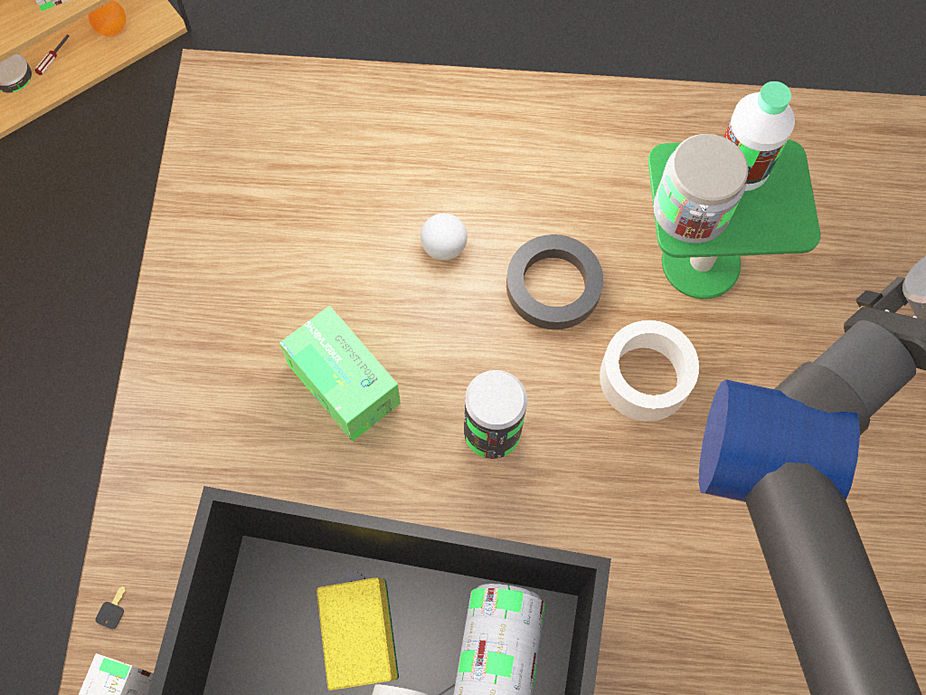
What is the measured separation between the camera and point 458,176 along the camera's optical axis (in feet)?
4.579

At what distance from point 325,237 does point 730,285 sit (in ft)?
1.632

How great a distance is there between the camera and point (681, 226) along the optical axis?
1144 mm

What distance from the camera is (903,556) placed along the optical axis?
122.6 cm

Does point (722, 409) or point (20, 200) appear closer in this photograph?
point (722, 409)

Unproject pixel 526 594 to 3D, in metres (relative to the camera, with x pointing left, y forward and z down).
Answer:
(-0.062, 1.074, 0.240)

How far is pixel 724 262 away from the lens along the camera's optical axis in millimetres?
1347

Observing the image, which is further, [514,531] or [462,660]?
[514,531]

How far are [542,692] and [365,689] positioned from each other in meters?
0.187

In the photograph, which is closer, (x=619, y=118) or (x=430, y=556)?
(x=430, y=556)

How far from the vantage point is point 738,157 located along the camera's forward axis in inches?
43.47

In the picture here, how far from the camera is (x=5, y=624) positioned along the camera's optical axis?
6.419 feet

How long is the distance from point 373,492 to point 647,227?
1.548 feet

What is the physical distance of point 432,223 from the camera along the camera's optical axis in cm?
131.2

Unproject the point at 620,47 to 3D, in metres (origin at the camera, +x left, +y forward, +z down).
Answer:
(-0.346, 2.417, -0.657)

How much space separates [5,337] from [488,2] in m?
1.249

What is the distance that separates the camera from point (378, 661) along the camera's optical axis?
44.44 inches
